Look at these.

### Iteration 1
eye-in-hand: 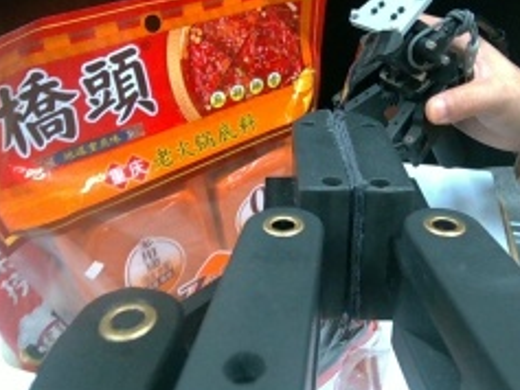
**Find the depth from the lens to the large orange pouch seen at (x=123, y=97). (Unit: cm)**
Its depth is about 21.6cm.

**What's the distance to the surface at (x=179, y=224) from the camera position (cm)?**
Estimated at 25.2cm.

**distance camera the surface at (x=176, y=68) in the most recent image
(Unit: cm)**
Around 22.4cm.


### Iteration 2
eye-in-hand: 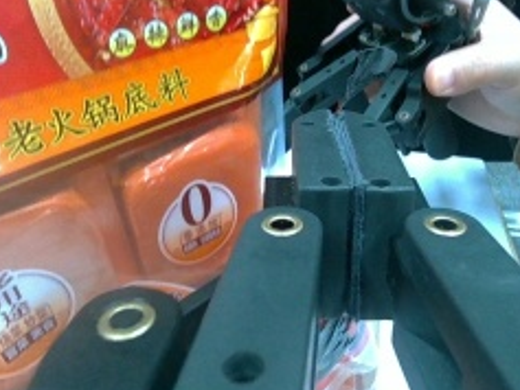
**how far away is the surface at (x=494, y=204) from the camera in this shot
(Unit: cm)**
Its depth is about 36.3cm.

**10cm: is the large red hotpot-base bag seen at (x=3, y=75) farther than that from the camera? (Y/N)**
Y

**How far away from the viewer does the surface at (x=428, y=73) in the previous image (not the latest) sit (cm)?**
It's roughly 33.0cm from the lens.

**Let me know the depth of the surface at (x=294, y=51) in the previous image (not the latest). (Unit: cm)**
The camera is 25.7cm from the surface at (x=294, y=51) in the previous image (not the latest).

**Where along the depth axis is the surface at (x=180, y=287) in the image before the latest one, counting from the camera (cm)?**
It's 26.8cm away.

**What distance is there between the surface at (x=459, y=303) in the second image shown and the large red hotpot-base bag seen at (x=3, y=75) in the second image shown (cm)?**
I'd say 12.9cm.

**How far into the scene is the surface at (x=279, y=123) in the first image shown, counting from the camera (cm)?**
Estimated at 26.8cm.

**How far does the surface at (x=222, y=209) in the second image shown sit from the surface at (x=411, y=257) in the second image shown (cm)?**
About 12.5cm apart.

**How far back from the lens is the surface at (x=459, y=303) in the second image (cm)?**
That's 5.9cm.

